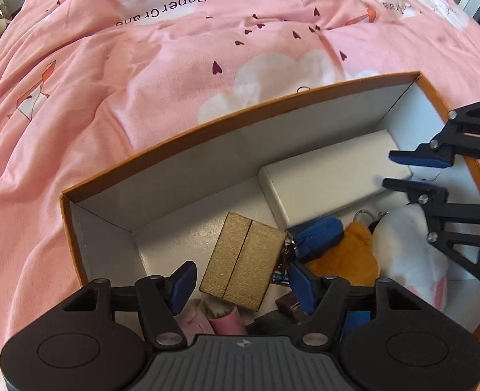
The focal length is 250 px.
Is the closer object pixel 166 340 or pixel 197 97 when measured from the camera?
pixel 166 340

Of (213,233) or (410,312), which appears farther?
(213,233)

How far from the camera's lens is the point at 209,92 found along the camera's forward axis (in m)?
0.243

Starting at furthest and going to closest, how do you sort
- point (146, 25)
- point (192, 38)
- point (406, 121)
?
1. point (146, 25)
2. point (192, 38)
3. point (406, 121)

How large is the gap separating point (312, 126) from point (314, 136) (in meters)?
0.023

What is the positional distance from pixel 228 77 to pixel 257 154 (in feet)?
0.358

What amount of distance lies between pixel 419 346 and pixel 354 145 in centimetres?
21.5

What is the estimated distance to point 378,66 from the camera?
23.4 cm

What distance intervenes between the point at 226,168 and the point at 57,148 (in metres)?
0.176

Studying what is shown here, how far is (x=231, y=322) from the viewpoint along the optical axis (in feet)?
0.441

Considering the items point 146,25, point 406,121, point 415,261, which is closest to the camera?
point 415,261

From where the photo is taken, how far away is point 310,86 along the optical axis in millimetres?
265

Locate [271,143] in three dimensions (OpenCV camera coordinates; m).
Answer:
(0.023, -0.039, 0.184)

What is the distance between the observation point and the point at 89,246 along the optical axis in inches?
4.96

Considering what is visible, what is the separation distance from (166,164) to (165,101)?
4.79 inches

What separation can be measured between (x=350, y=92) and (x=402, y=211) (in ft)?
0.382

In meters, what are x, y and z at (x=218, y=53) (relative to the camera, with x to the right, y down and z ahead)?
(-0.024, -0.155, 0.240)

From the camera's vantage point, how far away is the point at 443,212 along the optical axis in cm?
11.8

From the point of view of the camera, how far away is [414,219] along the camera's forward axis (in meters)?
0.177

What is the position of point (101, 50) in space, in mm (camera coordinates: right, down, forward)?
(-199, -212, 272)

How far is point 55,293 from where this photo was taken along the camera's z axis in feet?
0.456

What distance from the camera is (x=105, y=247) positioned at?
14.9 cm
